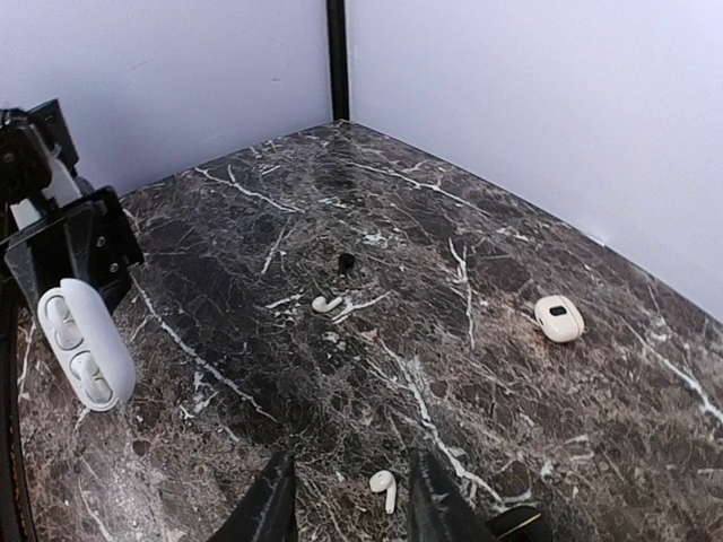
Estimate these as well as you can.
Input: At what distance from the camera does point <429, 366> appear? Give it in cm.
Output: 33.0
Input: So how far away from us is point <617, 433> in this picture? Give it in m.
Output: 0.259
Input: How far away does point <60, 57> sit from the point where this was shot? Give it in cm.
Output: 44.7
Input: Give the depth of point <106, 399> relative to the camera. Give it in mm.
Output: 159
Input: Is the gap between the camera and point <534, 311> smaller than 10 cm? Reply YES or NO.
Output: NO
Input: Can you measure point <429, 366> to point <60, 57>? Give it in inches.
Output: 28.1
